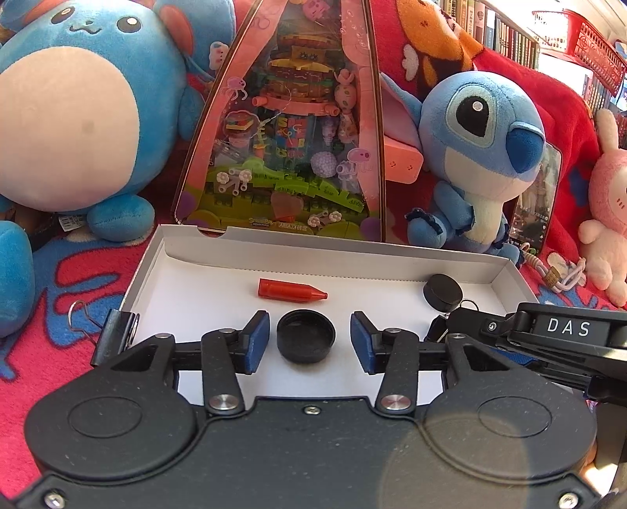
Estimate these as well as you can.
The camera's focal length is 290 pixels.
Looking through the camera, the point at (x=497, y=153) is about 8 in away.
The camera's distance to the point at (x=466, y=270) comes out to 9 in.
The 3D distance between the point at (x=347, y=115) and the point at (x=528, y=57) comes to 14 in.
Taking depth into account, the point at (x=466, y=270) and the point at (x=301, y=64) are 8 in apart.
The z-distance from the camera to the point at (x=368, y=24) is 5 in.
